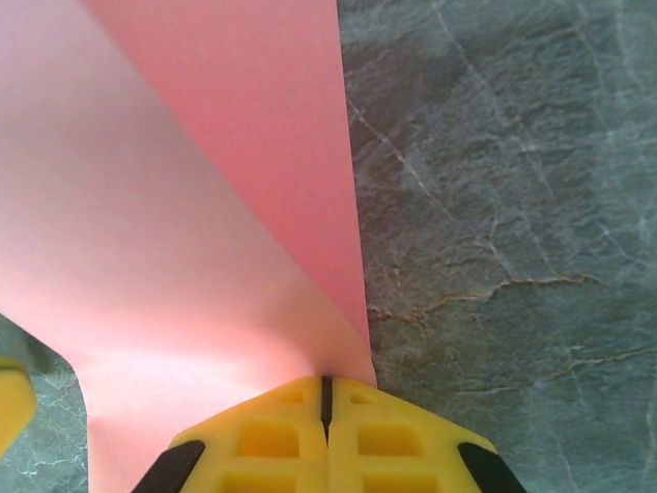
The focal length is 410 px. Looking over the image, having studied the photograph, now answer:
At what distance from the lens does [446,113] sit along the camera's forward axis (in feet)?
0.21

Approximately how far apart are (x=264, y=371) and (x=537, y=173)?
0.233 ft

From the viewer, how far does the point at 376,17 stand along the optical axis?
0.06m

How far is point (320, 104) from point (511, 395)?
65 mm

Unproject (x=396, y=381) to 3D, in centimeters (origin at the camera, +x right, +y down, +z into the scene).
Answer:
(1.4, 2.8, 8.6)

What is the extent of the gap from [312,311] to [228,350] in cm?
2.6

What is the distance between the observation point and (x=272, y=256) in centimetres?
8.4

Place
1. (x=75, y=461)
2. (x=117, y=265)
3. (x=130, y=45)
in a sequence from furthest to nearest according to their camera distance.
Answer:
(x=75, y=461) > (x=117, y=265) > (x=130, y=45)

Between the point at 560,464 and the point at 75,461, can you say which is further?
the point at 75,461

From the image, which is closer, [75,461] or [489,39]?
[489,39]

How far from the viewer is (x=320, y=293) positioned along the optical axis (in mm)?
84

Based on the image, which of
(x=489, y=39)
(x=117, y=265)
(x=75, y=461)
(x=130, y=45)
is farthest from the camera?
(x=75, y=461)

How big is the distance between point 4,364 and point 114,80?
96mm

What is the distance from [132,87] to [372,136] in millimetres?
51

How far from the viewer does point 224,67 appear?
7.4cm

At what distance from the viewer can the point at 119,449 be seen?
0.426ft

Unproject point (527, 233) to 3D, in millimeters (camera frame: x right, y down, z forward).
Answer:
(33, -2, 67)

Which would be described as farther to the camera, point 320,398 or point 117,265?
point 117,265

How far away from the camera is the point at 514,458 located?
8.2 cm

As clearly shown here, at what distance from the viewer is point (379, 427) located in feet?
0.23

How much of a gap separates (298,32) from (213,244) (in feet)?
0.15

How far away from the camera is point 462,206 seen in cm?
6.9

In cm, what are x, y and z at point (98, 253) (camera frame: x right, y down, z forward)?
(-5.8, 0.2, 10.3)
